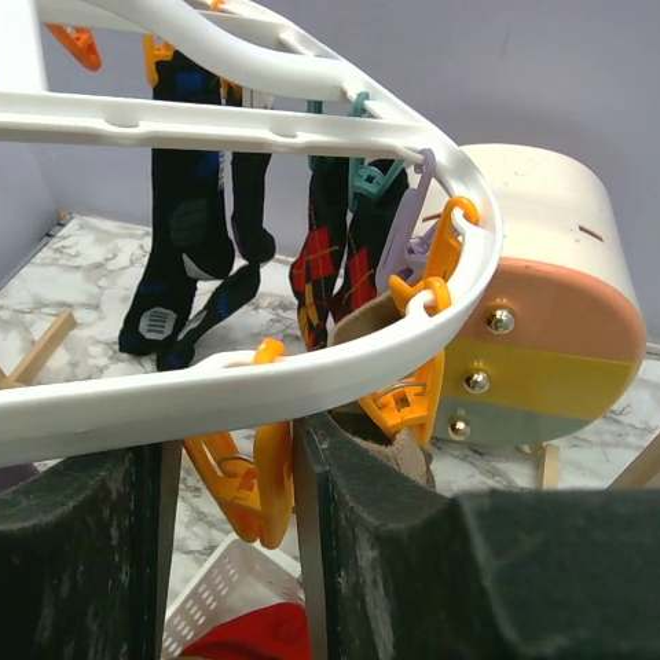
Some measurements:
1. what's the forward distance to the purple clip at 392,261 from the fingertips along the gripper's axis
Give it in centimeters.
approx. 10.8 centimetres
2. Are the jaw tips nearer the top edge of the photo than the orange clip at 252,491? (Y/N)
Y
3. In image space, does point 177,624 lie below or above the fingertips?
below
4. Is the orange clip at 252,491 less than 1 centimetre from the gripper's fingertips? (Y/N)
N
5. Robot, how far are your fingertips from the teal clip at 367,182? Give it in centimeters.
approx. 19.0 centimetres
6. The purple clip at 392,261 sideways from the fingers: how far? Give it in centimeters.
right by 7.1 centimetres
